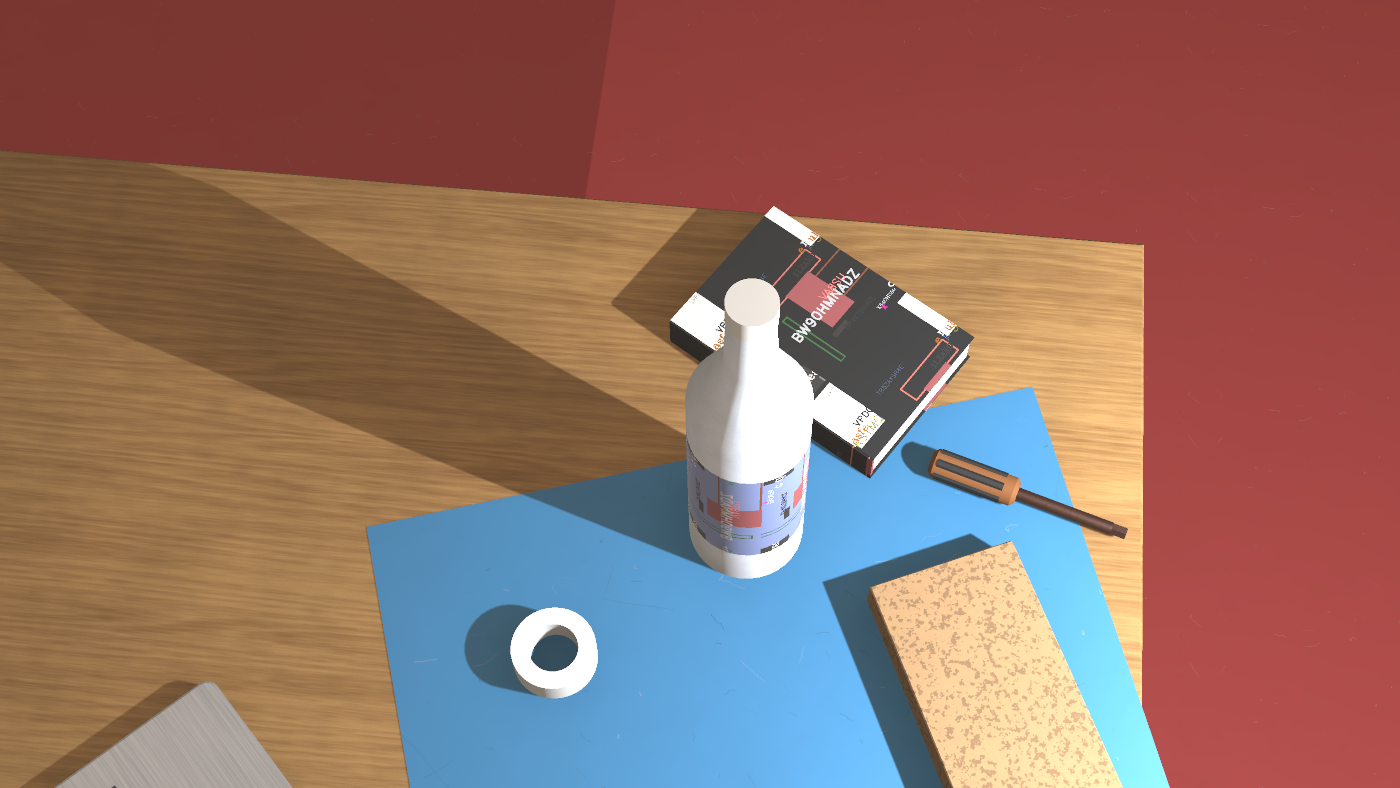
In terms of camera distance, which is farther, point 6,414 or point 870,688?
point 6,414

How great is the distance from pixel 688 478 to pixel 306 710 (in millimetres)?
290

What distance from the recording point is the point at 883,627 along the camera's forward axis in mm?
1314

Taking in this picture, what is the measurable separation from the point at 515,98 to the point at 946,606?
1383 mm

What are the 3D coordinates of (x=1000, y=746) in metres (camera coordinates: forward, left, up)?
(1.268, -0.187, -0.219)

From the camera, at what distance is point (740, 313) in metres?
1.096

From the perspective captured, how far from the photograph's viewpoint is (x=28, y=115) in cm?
253.4

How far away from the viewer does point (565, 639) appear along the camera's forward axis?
133.1 cm

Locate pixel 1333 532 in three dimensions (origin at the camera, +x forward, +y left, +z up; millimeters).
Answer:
(2262, -702, -153)

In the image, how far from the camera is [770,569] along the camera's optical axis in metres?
1.344

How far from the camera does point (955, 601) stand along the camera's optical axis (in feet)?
4.306

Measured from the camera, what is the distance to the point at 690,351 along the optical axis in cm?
142.2

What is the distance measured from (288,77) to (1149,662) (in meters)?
1.264

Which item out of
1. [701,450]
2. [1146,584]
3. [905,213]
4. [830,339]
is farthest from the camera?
[905,213]

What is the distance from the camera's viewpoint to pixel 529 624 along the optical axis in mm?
1316

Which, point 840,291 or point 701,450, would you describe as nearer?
point 701,450

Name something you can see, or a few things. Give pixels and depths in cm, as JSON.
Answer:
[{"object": "book", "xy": [836, 337], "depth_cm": 139.9}, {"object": "screwdriver", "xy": [1007, 489], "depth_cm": 135.6}]

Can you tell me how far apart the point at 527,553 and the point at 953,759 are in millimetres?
312
